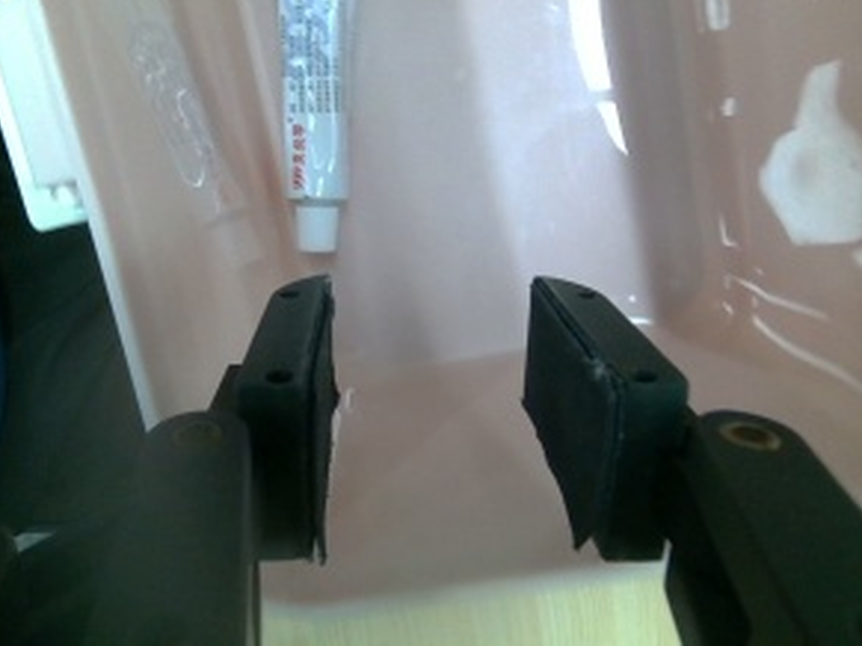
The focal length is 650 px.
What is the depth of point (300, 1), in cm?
21.4
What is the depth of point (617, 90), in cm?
22.7
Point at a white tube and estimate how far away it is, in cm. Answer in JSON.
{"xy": [318, 22], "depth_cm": 21.5}
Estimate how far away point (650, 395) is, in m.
0.073
